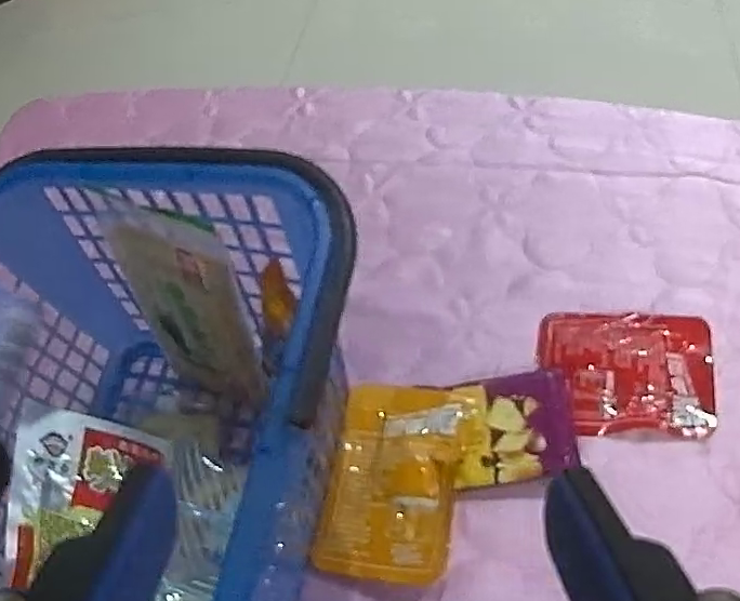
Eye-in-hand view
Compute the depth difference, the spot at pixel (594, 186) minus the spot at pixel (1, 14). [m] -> -1.09 m
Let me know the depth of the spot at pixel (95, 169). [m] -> 0.25 m
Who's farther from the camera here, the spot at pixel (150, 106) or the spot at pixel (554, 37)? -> the spot at pixel (554, 37)
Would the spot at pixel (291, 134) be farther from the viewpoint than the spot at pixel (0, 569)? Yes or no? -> yes
